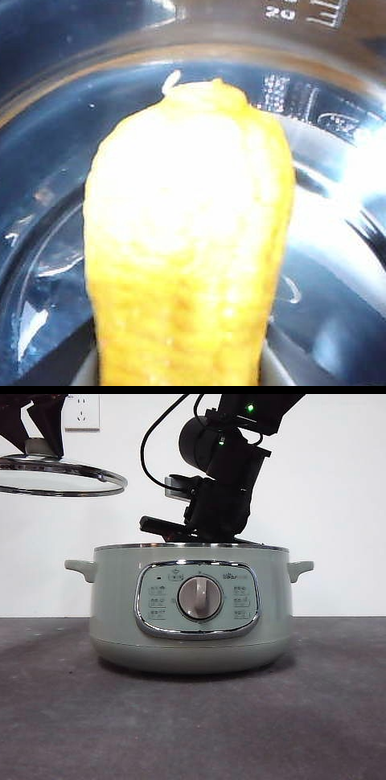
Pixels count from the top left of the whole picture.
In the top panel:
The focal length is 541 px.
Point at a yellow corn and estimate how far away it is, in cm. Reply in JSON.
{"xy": [186, 300], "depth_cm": 9.6}
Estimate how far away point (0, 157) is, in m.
0.17
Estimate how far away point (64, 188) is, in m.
0.19
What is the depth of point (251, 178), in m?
0.10
